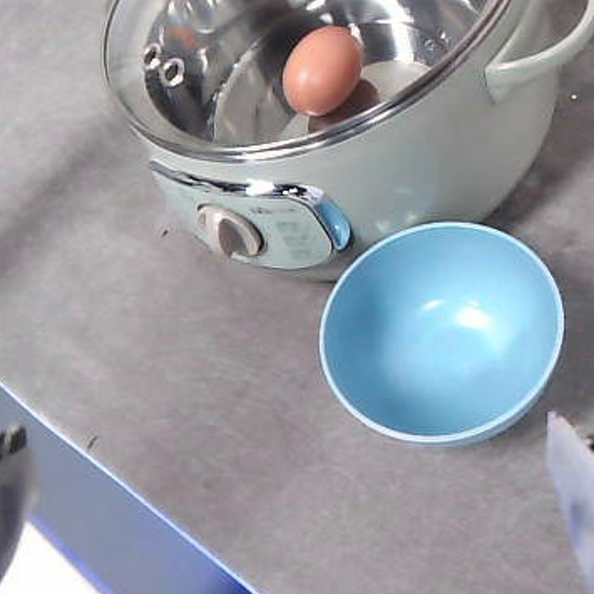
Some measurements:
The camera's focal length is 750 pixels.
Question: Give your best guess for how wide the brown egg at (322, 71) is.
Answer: 46 millimetres.

